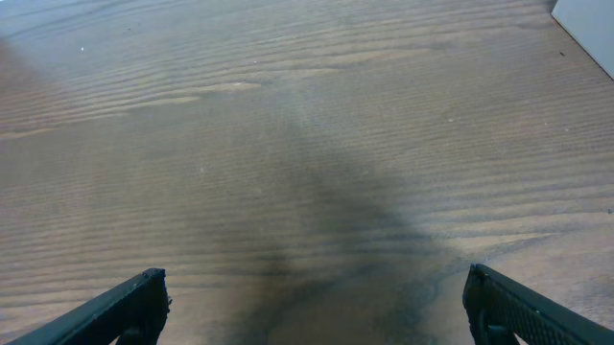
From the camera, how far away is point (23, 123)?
0.324 metres

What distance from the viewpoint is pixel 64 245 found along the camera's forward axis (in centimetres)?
23.3

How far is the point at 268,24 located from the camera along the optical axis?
1.132 feet

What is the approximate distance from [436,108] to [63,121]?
0.357 m

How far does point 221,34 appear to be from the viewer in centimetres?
35.0

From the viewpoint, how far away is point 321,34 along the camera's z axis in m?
0.318

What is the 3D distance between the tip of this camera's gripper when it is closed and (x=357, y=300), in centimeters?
9.7

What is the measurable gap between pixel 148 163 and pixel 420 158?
0.721 feet

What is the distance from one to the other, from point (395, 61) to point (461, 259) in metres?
0.180

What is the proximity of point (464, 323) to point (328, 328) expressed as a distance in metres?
0.073

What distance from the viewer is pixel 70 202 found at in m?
0.255

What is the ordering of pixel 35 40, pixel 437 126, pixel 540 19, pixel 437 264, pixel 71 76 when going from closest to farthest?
pixel 437 264 → pixel 437 126 → pixel 540 19 → pixel 71 76 → pixel 35 40

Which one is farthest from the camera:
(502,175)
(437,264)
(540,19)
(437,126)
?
(540,19)

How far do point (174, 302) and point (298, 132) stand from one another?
0.150 m

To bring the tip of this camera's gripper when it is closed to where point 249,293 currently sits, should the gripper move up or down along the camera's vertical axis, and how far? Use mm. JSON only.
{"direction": "down", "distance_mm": 41}

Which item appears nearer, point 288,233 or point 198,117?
point 288,233

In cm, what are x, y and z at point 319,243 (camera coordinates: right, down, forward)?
(0.7, 4.5, 20.1)

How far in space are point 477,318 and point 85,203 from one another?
0.928 feet

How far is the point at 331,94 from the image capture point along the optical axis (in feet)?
0.885

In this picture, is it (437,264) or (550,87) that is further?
(550,87)

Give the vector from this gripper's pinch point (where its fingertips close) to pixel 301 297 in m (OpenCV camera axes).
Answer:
(-0.004, 0.040, 0.090)

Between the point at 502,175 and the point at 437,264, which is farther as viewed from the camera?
the point at 502,175

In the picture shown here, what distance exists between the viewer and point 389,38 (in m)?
0.297

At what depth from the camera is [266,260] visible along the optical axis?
20.1cm

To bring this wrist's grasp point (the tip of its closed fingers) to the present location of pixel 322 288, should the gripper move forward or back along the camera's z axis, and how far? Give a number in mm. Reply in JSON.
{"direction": "forward", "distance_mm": 90}

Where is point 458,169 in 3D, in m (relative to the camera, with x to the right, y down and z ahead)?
(0.101, -0.003, 0.212)

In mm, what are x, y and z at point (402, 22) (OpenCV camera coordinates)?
(92, -150, 308)
